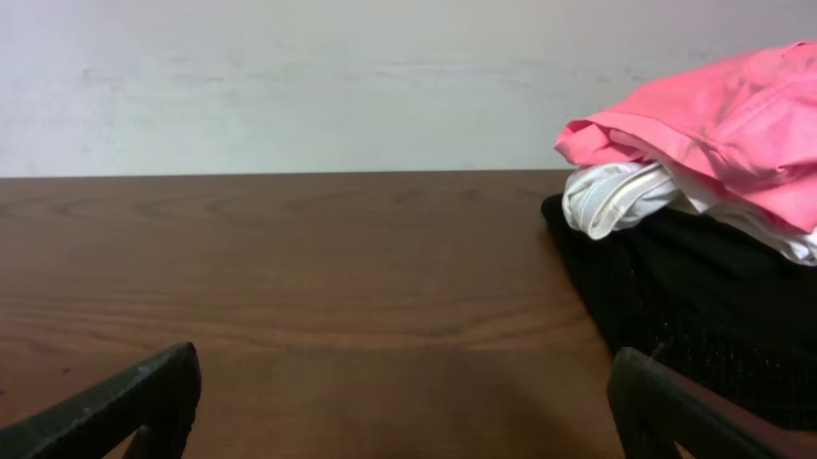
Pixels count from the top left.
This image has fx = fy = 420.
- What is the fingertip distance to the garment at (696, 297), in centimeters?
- 25.9 cm
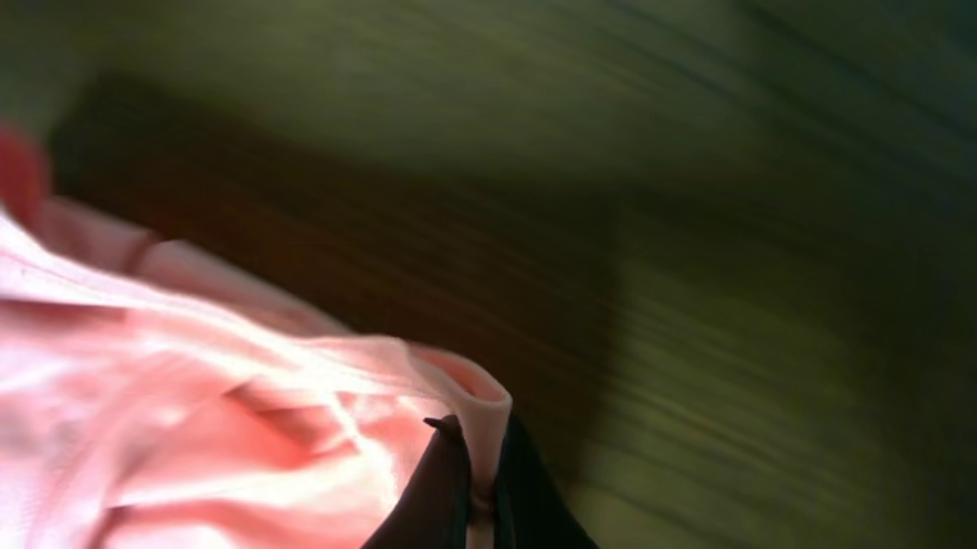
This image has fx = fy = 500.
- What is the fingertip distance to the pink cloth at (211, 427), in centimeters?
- 10.7 cm
